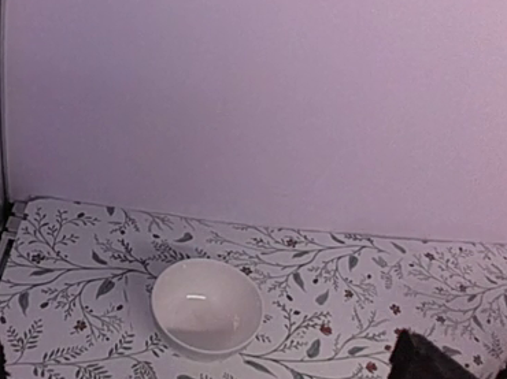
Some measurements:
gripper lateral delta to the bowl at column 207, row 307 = right by 0.4 inches
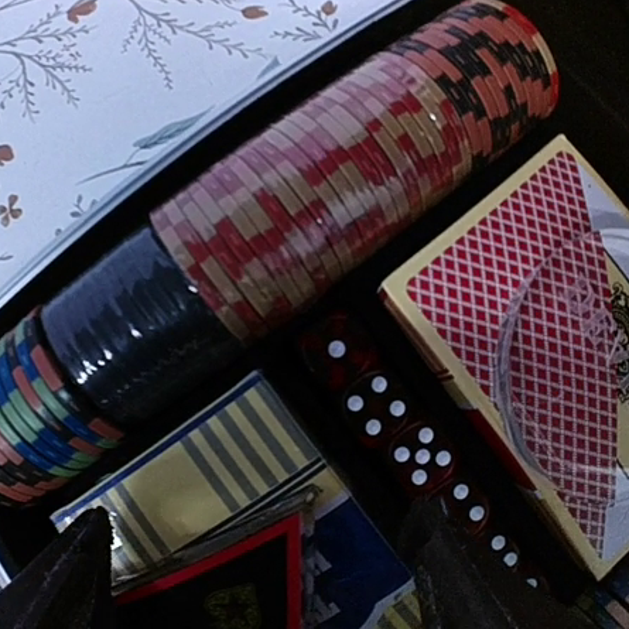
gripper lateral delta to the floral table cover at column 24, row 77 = left by 3.9 inches
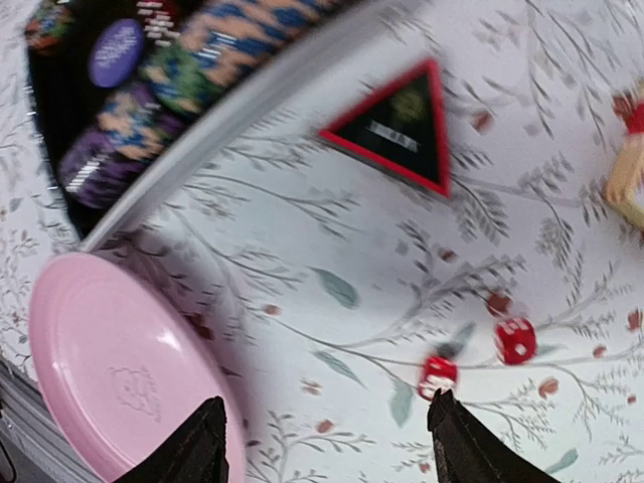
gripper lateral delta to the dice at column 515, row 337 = right by 3.1 inches
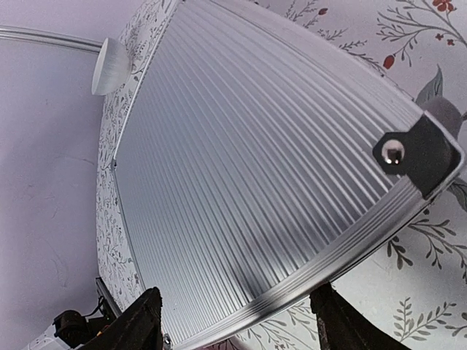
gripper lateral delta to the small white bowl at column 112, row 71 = left by 8.8 inches
